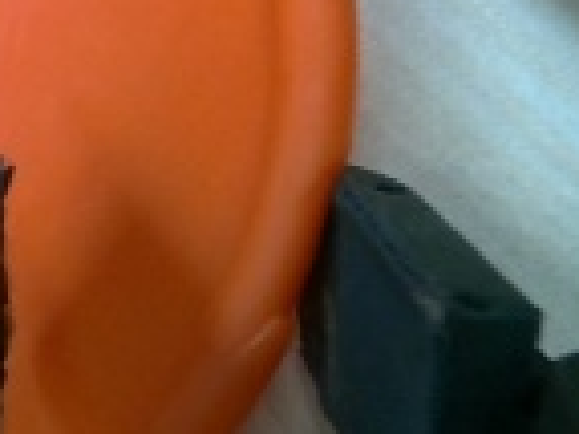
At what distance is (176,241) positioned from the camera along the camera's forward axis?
107mm

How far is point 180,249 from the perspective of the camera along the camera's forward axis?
0.350ft

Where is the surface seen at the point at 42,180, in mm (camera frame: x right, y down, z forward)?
(-33, -5, 116)

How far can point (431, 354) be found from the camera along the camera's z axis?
0.071m

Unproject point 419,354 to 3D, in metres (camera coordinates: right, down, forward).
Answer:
(0.009, 0.010, 0.073)

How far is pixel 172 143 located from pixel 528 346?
0.052 meters

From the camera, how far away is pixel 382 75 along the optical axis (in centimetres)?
11.9

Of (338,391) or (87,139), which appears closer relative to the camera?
(338,391)

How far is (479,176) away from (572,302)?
0.017 metres

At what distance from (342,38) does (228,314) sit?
0.104ft

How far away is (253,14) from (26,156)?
0.037 m

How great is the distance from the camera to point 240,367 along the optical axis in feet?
0.310

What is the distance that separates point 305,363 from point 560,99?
0.142ft

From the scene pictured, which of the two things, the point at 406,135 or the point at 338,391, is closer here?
the point at 338,391

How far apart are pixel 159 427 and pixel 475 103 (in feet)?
0.181

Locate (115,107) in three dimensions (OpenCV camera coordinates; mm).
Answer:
(-23, -14, 114)

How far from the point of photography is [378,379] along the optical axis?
0.261 ft

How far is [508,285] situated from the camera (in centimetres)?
7.5

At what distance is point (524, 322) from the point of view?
7.1 centimetres

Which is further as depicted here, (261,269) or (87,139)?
(87,139)

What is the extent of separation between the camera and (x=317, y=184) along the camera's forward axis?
9.6 centimetres
